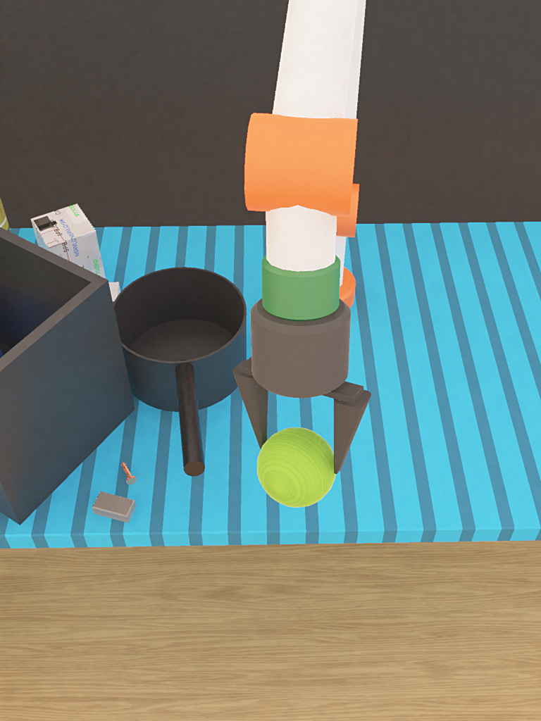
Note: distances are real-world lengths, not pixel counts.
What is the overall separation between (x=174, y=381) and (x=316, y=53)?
1.611 feet

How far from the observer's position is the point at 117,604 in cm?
166.1

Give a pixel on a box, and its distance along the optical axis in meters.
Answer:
[70,237], 1.099 meters

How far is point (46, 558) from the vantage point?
1731 millimetres

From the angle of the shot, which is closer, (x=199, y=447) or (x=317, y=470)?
(x=317, y=470)

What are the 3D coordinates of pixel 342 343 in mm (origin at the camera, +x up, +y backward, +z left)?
(13, -612, -55)

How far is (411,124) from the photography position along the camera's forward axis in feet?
4.498

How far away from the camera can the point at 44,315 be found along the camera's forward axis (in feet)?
3.167

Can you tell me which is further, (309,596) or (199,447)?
(309,596)

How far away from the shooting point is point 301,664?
5.171ft

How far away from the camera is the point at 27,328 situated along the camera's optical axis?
1015 mm

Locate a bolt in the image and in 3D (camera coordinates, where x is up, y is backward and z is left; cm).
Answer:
(129, 477), at (-13.6, -93.5, 16.3)

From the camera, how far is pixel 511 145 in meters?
1.405

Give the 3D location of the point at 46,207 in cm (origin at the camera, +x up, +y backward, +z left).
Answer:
(28.3, -148.9, 41.4)

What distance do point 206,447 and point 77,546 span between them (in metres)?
0.187

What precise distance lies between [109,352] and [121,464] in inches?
5.44

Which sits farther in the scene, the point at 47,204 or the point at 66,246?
the point at 47,204

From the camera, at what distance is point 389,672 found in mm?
1565

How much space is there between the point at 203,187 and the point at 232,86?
0.206 meters
